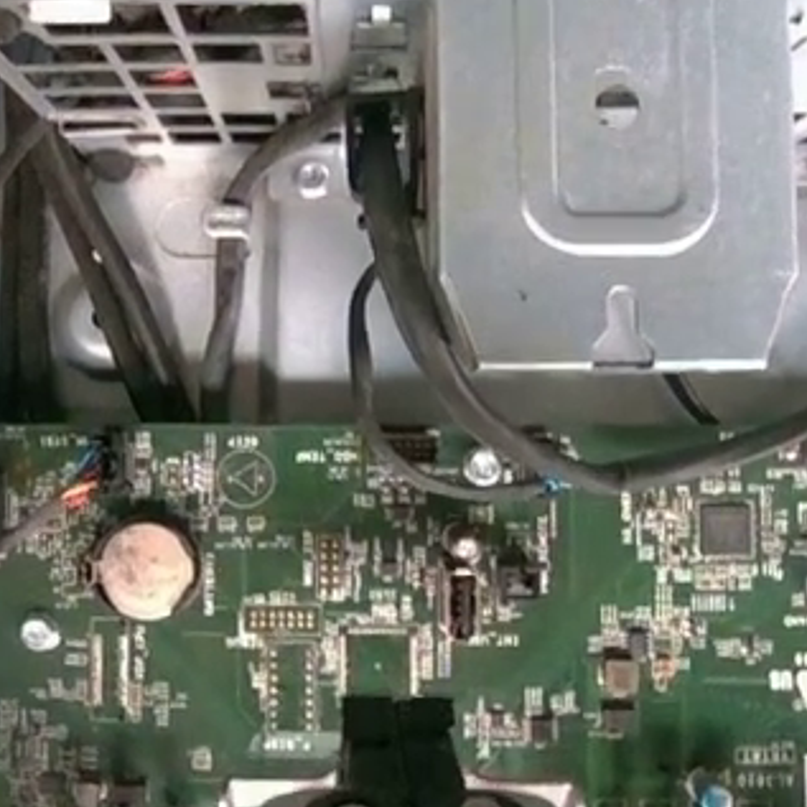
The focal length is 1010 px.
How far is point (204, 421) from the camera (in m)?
0.228
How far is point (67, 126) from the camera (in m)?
0.214
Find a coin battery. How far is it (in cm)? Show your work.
Location: (143, 563)
Endpoints: (95, 571), (197, 571)
Apparent size = 197 - 95 = 102 px
Physical size ~ 2.1 cm
Distance = focal length * physical size / apparent size = 1010 * 2.1 / 102 = 20.8 cm
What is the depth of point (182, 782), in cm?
21.3
